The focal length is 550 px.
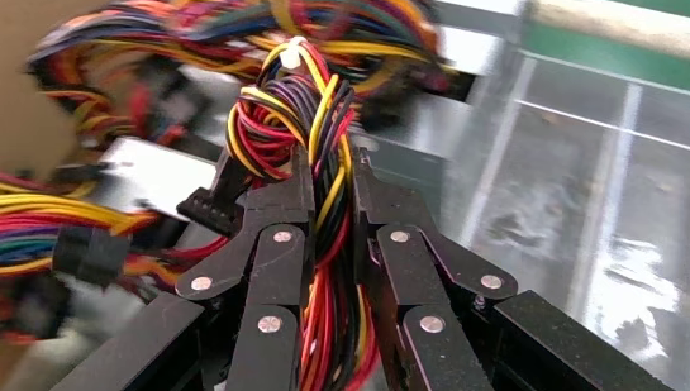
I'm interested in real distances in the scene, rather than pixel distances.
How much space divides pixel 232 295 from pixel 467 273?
0.04m

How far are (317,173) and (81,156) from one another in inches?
11.12

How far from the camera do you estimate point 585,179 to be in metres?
0.40

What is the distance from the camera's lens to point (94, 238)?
0.18 metres

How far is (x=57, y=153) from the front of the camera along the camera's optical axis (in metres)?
0.35

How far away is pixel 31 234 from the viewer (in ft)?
0.58

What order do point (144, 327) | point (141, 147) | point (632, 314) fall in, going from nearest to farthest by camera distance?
point (144, 327), point (141, 147), point (632, 314)

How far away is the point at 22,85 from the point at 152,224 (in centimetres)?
17.5

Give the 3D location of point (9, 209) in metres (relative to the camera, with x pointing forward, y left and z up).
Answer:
(0.176, 0.113, -0.005)

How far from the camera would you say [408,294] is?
9.9 centimetres

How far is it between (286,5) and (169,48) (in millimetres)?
82

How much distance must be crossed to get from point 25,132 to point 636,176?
1.332ft

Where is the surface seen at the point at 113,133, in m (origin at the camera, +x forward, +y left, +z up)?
(0.294, 0.129, 0.034)

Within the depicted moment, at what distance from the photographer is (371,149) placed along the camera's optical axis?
0.804 feet

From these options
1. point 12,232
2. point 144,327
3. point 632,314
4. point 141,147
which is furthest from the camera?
point 632,314

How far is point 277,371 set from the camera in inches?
3.17

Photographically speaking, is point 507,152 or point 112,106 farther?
point 507,152

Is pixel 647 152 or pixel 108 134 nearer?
pixel 108 134

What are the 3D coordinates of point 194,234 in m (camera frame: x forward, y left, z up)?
(0.221, 0.061, -0.016)

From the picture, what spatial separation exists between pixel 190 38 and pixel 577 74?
30.9 centimetres

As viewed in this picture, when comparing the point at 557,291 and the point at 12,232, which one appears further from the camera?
the point at 557,291

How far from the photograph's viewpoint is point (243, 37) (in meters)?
0.20

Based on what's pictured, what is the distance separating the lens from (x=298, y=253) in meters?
0.11
